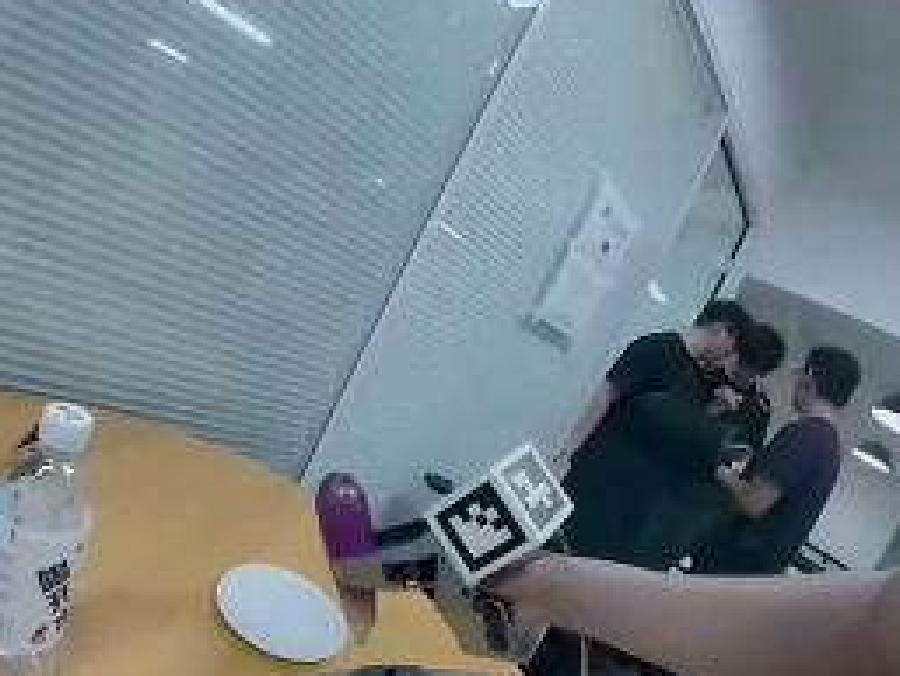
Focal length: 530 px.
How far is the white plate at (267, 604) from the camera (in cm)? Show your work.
Real span ~ 15.6 cm
Opposite edges: (219, 582), (341, 643)
Apparent span = sqrt((341 - 219)**2 + (643 - 582)**2) = 136 px
Distance from the camera = focal length * real span / apparent span = 530 * 15.6 / 136 = 60.8 cm
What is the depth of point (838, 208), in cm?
208.6
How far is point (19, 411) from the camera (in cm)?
71.3
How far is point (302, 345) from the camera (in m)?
1.073
